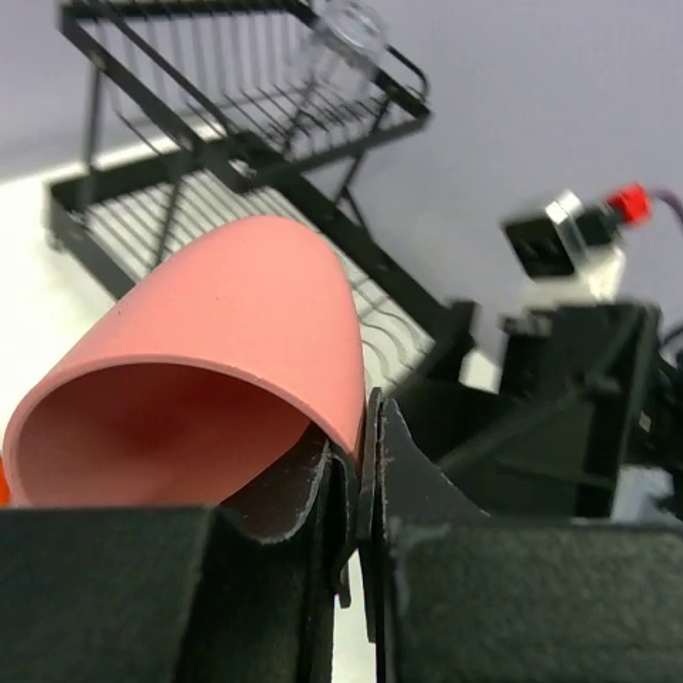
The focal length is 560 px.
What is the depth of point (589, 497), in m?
0.23
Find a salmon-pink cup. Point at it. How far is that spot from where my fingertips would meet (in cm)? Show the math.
Where the fingertips would meet: pixel (358, 437), depth ≈ 14.8 cm
Salmon-pink cup: pixel (229, 352), depth ≈ 10.2 cm
Ahead = object depth - fingertip depth = 10.2 - 14.8 = -4.6 cm
Right of the fingertips ≈ -2.1 cm
Down from the fingertips ≈ -2.3 cm
Total distance = √(ahead² + right² + down²) = √((-4.6)² + (-2.1)² + (-2.3)²) = 5.6 cm
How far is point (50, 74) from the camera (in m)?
0.58
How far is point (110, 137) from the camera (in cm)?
68.6
